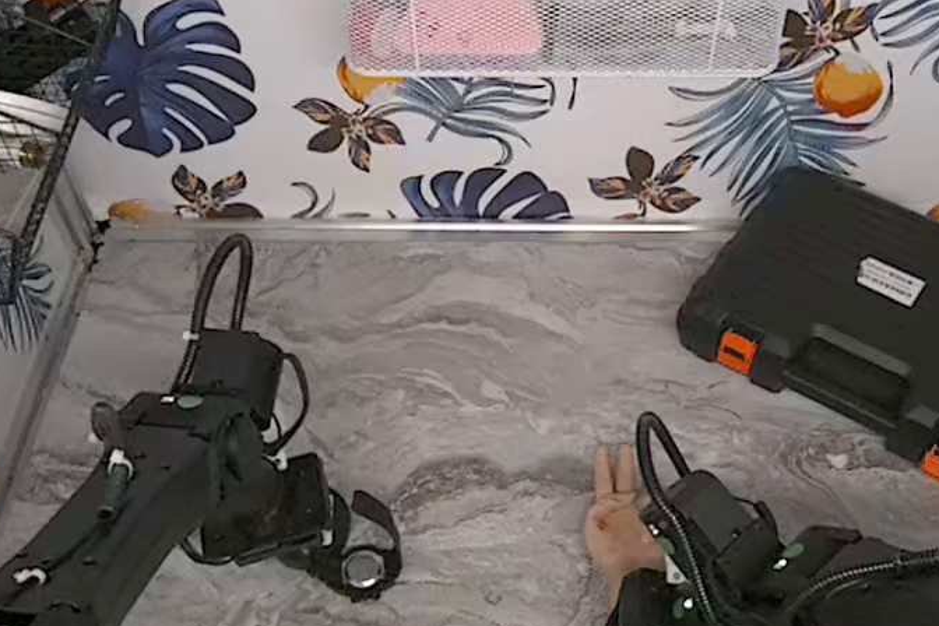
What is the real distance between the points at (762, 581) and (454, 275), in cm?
62.0
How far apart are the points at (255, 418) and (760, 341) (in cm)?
53.7
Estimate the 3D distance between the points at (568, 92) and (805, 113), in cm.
26.6
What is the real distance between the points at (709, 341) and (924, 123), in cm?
36.5
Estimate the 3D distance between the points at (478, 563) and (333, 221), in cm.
50.9
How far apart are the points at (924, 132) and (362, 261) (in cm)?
66.0
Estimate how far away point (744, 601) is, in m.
0.68
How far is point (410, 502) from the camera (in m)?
1.01
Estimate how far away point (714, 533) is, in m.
0.72
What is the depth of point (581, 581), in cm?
95.9
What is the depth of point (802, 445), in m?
1.05
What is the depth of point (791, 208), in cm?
119.0
